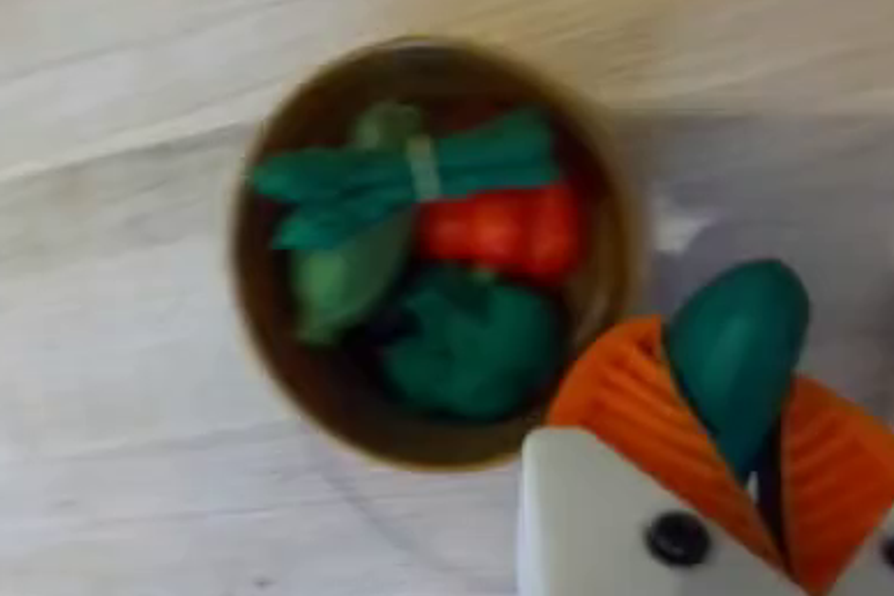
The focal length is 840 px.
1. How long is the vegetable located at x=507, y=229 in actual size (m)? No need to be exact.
0.06 meters
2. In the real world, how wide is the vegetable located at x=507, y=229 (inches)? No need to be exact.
1 inch
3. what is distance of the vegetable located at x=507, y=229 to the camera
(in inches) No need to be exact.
12 inches
